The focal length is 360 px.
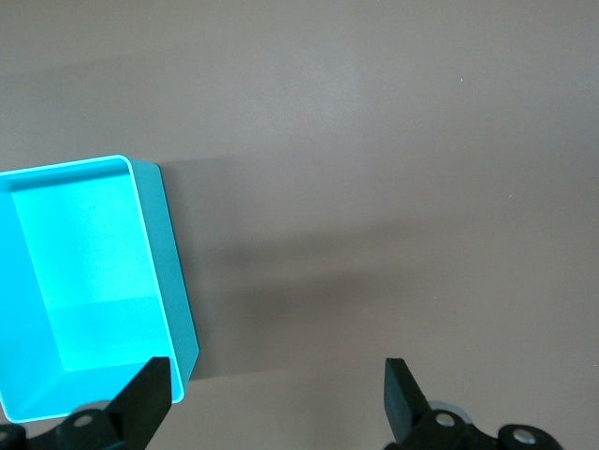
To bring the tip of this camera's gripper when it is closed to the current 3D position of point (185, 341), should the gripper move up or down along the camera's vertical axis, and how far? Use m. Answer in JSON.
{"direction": "down", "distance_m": 0.095}

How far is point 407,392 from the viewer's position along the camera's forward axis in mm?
121

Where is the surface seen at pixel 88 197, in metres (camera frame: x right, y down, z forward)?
(-0.308, -0.046, 0.518)

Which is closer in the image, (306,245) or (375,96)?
(375,96)

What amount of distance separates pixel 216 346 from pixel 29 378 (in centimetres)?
25.8

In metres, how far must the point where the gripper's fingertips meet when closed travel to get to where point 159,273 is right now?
0.326

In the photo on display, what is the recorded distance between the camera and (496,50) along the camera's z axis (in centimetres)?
47.3

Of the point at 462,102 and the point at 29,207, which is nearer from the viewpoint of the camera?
the point at 462,102

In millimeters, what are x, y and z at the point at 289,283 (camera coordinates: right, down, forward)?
(-19, 81, 540)

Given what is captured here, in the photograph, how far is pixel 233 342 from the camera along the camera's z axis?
22.06 inches

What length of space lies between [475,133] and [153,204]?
0.441m

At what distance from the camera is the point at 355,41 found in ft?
1.554

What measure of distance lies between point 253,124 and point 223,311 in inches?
10.99

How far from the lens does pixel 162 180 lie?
0.511 meters

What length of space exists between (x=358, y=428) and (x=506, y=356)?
260mm

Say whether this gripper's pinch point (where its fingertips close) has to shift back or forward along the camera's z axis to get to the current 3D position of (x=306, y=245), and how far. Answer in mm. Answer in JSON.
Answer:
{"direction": "forward", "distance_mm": 364}

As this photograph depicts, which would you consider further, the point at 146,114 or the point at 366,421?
the point at 366,421

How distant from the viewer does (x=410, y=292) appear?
540mm

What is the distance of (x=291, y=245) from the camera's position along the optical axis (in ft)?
1.734

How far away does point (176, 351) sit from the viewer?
461 millimetres

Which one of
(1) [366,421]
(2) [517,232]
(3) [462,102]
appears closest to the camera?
(3) [462,102]

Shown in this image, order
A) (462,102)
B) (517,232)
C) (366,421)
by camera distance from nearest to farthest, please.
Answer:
(462,102) < (517,232) < (366,421)

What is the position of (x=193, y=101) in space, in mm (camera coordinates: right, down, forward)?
(-148, -173, 492)

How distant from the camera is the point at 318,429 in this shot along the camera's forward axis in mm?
589

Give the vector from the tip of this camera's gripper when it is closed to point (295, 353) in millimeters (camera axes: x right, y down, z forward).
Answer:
(-1, 131, 398)

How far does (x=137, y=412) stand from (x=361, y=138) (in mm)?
442

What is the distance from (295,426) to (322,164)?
0.420m
